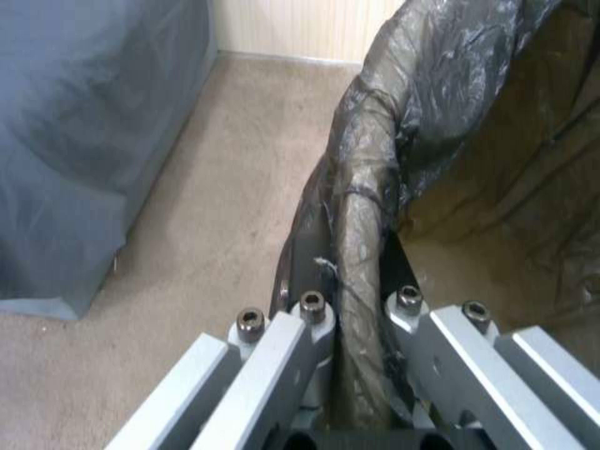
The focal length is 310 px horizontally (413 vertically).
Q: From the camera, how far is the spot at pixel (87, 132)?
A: approx. 43.0 cm
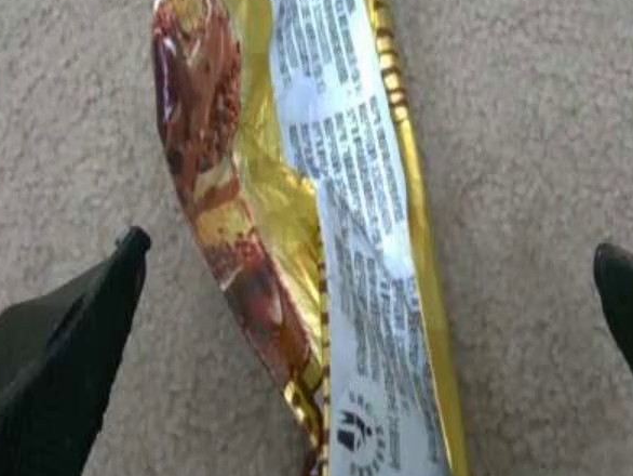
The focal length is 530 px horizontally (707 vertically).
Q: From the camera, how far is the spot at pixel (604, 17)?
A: approx. 14.9 cm
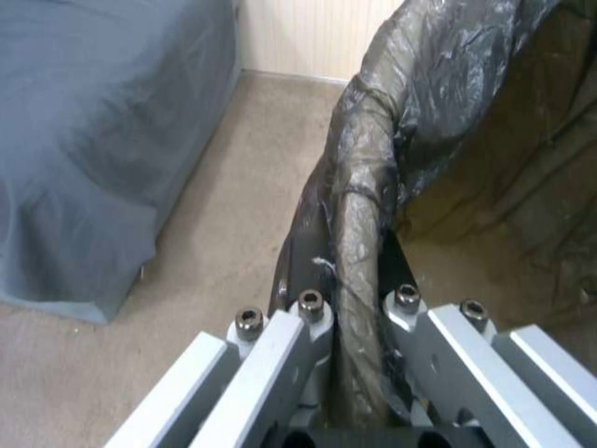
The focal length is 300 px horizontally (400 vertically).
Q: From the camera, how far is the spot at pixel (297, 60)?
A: approx. 100.7 cm
